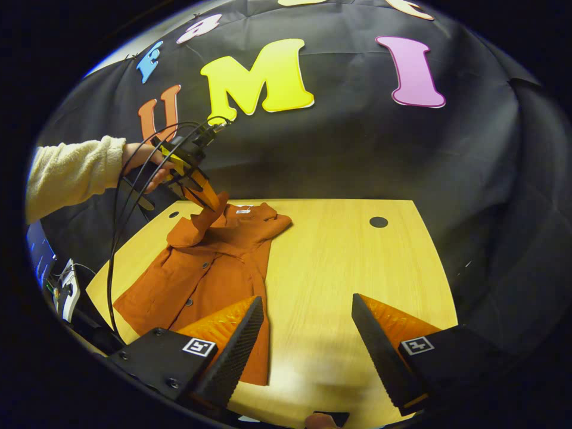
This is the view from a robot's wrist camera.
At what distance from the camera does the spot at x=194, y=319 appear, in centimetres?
Estimated at 30.0 centimetres.

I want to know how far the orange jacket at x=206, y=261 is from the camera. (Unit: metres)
Depth: 0.460 metres.

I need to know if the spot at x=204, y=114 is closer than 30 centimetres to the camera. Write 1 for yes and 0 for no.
0

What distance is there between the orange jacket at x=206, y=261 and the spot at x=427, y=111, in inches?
Approximately 29.7 inches.

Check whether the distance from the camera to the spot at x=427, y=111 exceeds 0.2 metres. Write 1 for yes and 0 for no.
1

